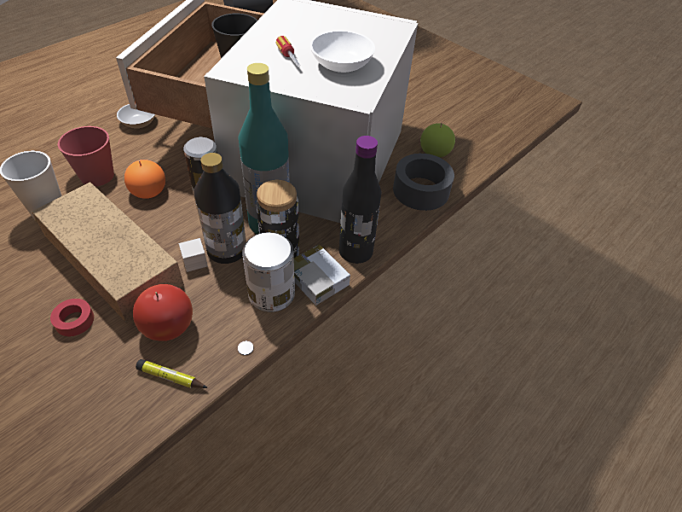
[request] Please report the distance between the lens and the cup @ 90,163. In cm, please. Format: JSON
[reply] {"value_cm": 95}
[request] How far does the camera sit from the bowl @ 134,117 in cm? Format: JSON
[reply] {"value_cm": 114}
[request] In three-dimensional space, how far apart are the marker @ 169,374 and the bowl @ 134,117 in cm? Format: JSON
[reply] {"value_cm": 64}
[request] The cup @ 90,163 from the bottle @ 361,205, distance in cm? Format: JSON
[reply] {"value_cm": 51}
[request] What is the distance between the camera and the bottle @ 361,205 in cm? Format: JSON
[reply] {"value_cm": 80}
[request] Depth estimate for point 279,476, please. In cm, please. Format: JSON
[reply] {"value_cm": 153}
